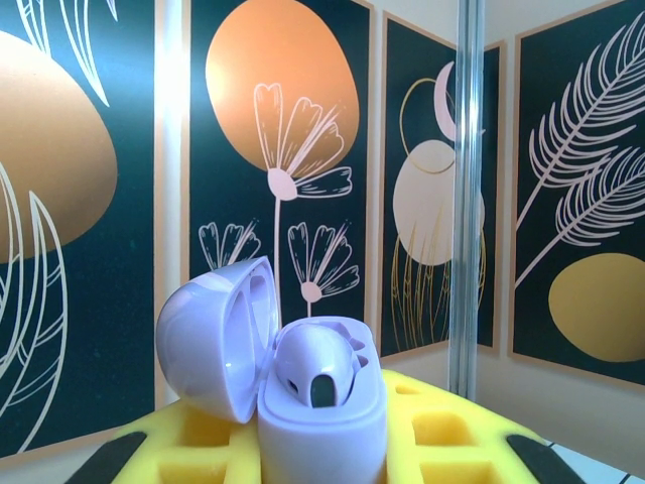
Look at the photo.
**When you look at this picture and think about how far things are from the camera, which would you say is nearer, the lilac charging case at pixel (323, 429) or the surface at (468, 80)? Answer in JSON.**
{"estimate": "lilac charging case at pixel (323, 429)"}

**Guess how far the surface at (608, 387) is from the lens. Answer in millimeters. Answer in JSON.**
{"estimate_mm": 654}

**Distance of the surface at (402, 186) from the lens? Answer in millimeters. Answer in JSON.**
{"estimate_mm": 745}

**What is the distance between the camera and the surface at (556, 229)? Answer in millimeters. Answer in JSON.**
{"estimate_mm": 716}

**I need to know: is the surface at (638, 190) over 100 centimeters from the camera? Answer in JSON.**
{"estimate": false}

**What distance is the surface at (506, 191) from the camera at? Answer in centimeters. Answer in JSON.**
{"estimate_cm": 78.9}

